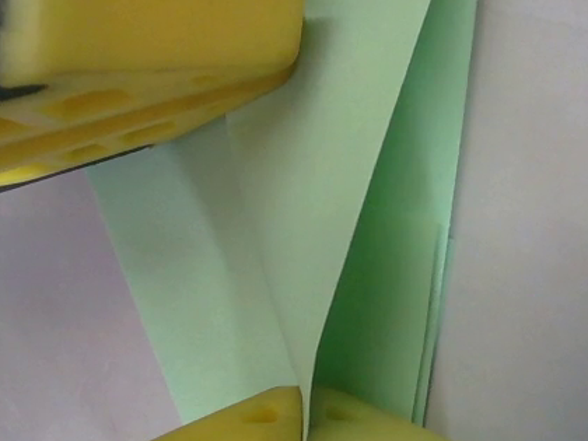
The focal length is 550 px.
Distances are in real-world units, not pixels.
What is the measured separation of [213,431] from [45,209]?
112 mm

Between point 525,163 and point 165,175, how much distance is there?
0.255ft

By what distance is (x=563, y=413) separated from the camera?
7.1 centimetres

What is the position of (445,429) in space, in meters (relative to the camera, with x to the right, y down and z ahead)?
(0.022, 0.031, 0.081)

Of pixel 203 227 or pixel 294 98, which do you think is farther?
pixel 203 227

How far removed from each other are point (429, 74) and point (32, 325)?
0.143 meters

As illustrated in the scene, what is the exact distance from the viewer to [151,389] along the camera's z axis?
0.421ft

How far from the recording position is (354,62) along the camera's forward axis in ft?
0.276

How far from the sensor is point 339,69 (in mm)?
86

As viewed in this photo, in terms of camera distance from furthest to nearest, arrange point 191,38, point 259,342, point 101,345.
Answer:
point 101,345 → point 259,342 → point 191,38

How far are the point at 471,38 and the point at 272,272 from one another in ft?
0.164

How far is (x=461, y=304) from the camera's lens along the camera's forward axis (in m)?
0.079

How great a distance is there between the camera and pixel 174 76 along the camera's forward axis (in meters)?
0.063

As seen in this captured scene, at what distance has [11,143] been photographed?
76mm

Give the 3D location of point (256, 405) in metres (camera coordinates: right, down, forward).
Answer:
(-0.006, 0.028, 0.082)

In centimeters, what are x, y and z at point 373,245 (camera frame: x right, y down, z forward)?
(1.2, 0.4, 8.6)

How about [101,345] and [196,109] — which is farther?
[101,345]

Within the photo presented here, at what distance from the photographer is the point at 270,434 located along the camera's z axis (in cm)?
7.3

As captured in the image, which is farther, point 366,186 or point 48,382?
point 48,382

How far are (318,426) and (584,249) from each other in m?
0.042

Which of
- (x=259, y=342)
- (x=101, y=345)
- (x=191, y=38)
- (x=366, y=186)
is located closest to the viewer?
(x=191, y=38)

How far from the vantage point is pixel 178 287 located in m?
0.121

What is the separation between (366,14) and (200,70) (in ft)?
0.104
